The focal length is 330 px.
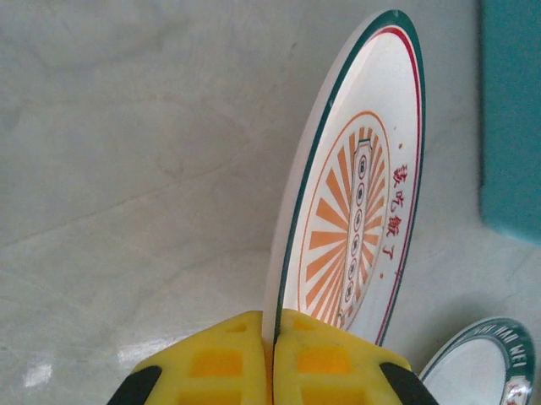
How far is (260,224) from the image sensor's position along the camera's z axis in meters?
0.184

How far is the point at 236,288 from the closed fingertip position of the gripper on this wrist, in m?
0.095

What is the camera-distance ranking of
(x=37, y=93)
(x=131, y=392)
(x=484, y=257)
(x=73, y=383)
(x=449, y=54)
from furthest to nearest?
(x=484, y=257), (x=449, y=54), (x=73, y=383), (x=37, y=93), (x=131, y=392)

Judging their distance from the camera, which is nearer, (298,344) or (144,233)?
(298,344)

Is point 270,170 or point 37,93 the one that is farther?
point 270,170

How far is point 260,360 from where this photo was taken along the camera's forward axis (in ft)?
0.210

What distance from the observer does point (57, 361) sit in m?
0.153

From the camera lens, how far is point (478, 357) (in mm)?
296

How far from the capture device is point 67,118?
138mm

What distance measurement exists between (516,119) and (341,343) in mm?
224

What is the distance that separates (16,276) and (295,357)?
0.442 ft

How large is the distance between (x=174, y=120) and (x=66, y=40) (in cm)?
5.2

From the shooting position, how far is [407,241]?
0.208m

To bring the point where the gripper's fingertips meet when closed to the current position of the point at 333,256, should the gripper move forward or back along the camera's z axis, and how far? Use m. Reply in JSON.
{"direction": "forward", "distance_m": 0.046}

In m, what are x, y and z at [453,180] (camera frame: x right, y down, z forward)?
(0.139, -0.017, 0.243)

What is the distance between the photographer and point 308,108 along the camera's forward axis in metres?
0.183

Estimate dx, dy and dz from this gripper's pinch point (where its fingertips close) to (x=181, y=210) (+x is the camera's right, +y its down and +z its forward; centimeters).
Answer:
(-4.3, -3.2, 7.2)

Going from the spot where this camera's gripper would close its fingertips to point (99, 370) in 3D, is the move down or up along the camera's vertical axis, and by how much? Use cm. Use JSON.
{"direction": "down", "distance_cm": 4.8}

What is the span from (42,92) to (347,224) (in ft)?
0.450

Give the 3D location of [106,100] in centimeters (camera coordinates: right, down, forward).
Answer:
(-6.9, -4.5, 14.3)

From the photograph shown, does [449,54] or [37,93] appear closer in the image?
[37,93]

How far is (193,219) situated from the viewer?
0.551 feet

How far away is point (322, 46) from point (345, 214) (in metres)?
0.099

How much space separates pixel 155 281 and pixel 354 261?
0.099m

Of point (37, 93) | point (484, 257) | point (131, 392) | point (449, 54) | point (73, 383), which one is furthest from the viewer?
point (484, 257)

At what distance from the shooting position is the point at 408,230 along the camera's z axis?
0.679 feet

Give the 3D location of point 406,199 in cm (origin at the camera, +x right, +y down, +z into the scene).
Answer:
(8.4, -0.2, 19.8)
